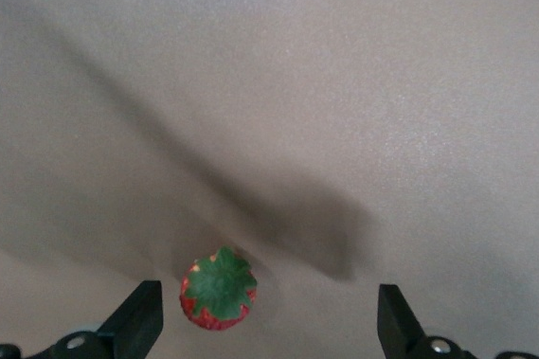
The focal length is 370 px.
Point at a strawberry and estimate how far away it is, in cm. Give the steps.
Location: (218, 284)
Opposite edges: (183, 308), (252, 274)
Apparent size = sqrt((252 - 183)^2 + (308 - 274)^2) = 77 px
True size: about 3.0 cm
Distance = focal length * true size / apparent size = 370 * 3.0 / 77 = 14.4 cm
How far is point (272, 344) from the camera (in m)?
0.174
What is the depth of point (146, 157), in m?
0.151
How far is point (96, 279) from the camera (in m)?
0.163
